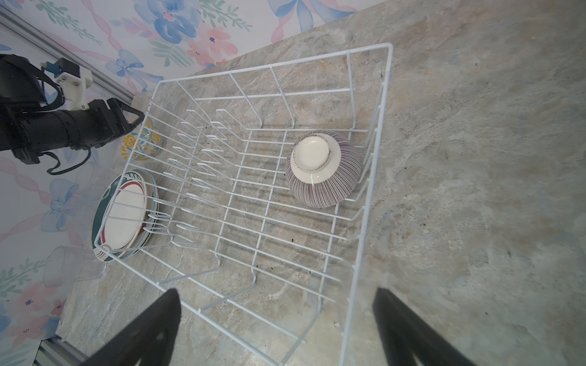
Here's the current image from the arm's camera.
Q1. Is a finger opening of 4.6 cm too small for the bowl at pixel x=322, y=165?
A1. Yes

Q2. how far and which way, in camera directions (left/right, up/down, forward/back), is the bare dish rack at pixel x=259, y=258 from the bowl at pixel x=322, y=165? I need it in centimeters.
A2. left by 8.6, down by 14.0, forward by 9.2

